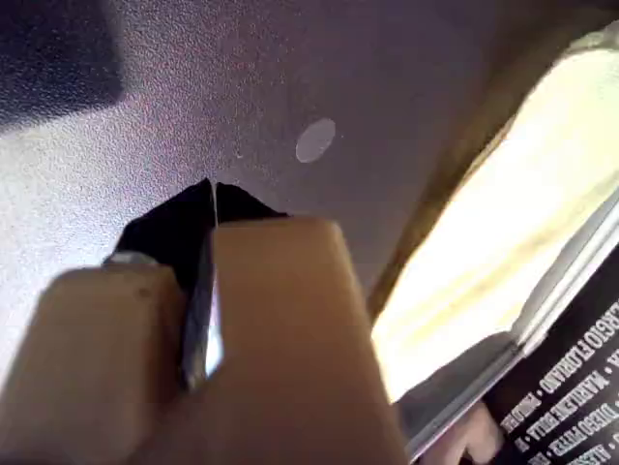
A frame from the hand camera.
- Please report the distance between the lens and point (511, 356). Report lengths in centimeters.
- Approximately 75.8 centimeters.
